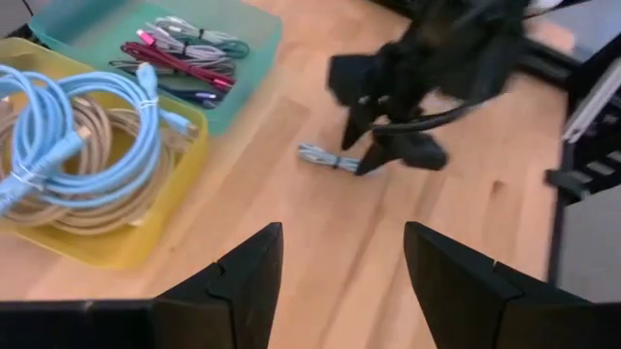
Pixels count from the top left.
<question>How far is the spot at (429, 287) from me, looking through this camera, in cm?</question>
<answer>8.7 cm</answer>
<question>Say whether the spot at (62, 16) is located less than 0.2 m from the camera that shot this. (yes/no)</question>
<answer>No</answer>
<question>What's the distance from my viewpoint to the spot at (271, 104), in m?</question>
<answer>0.448 m</answer>
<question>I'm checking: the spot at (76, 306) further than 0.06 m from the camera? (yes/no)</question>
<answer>No</answer>
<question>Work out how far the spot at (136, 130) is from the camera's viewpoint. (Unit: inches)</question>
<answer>14.0 in</answer>
